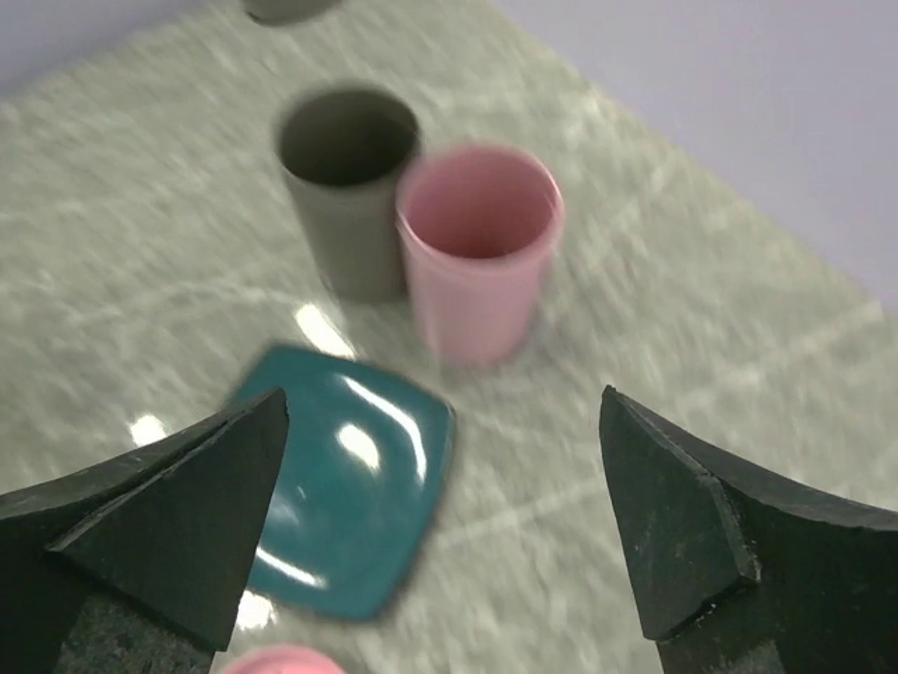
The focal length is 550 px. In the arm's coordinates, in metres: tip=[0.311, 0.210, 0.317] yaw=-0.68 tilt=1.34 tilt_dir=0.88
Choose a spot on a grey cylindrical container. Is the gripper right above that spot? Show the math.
Grey cylindrical container: pixel (347, 141)
Where the gripper would land: (447, 537)
Error right in the image: about -0.083 m
Error up in the image: about 0.285 m
Image right, in the arm's axes = (cos(yaw), sin(yaw)) = (cos(-0.68), sin(-0.68)) = (0.778, -0.629)
Image up, in the arm's axes = (-sin(yaw), cos(yaw)) = (0.629, 0.778)
Move = error right * image right + error up * image up = -0.083 * (0.778, -0.629) + 0.285 * (0.629, 0.778) = (0.115, 0.274) m
New position = tip + move = (0.311, 0.210) + (0.115, 0.274) = (0.426, 0.484) m
Length of the move = sqrt(0.115^2 + 0.274^2) = 0.297 m
Lined up (within 0.02 m)? 0.297 >= 0.02, so no
